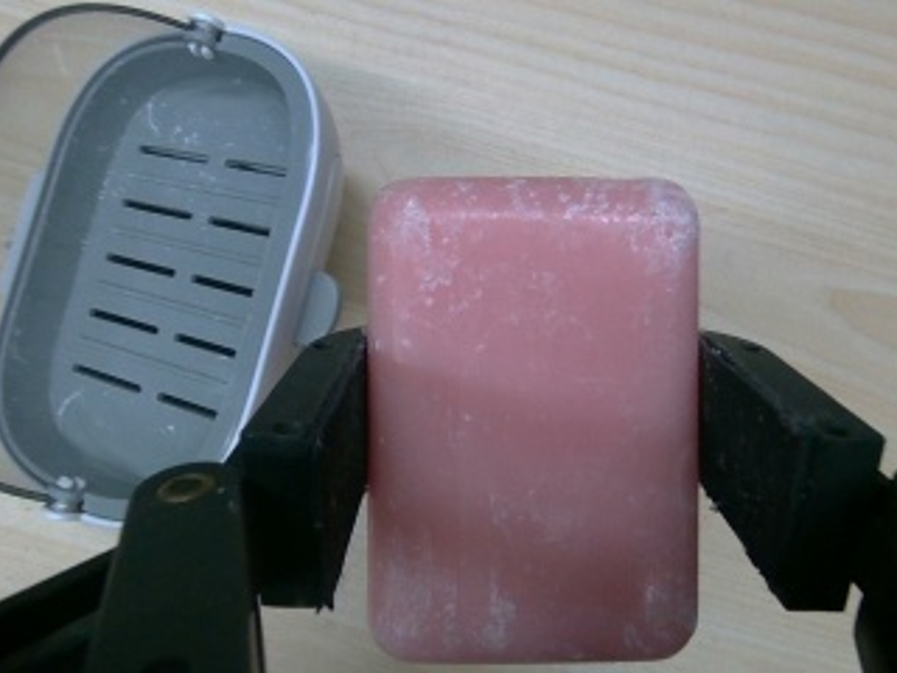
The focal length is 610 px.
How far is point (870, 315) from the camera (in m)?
0.20
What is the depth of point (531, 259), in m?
0.08
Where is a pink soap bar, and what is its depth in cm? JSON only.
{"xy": [536, 279], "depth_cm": 8.0}
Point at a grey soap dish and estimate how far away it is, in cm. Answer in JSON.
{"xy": [163, 293], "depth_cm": 16.8}
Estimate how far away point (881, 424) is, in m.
0.20
